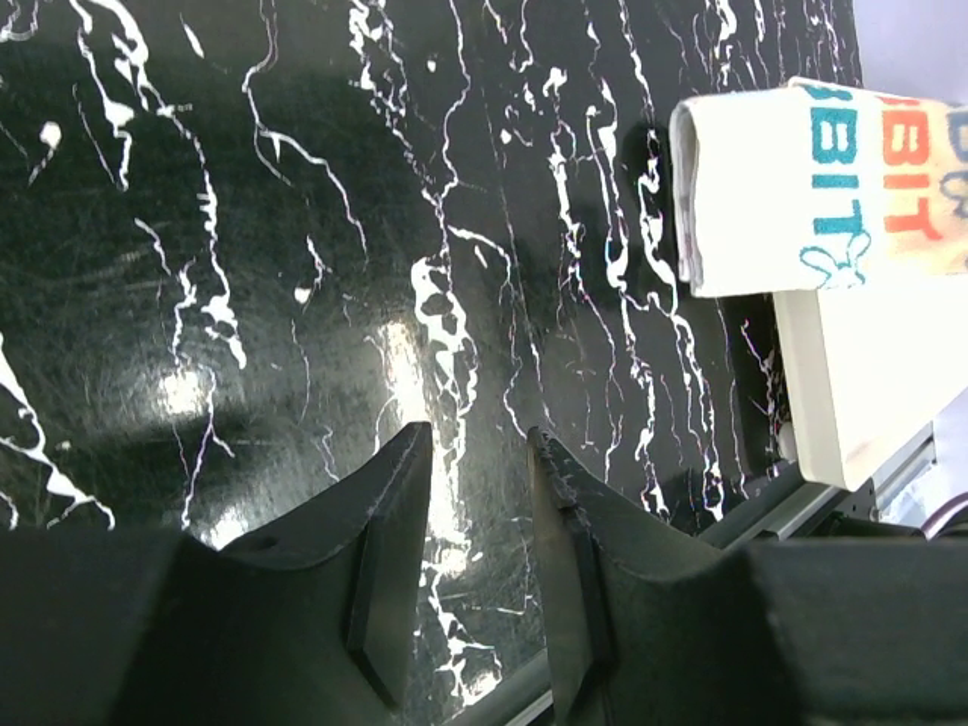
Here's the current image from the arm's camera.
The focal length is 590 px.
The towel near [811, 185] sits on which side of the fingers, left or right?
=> Right.
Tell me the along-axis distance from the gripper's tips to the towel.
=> ~24.4 centimeters.
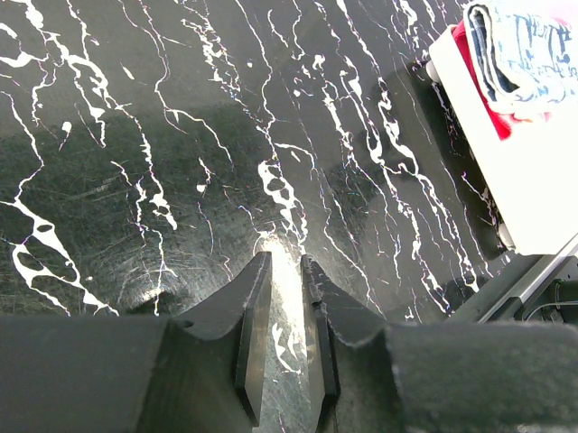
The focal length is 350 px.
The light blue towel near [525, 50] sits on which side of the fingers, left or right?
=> Right.
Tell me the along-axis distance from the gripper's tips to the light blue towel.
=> ~34.3 centimeters.
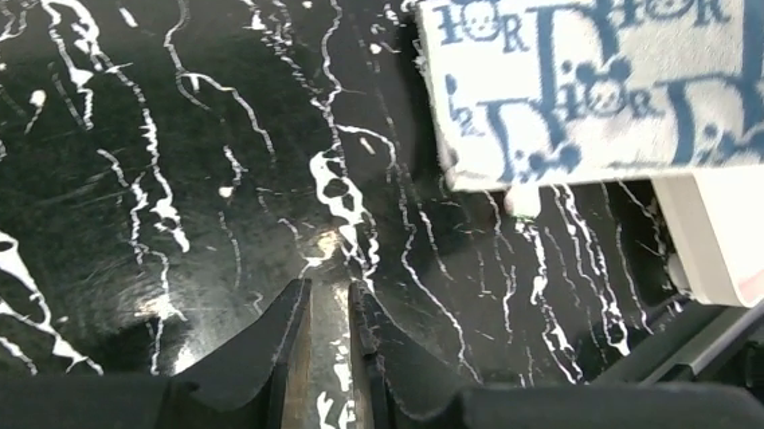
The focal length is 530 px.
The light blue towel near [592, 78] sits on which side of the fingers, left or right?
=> Right.
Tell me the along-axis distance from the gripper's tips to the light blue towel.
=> ~17.3 centimeters.
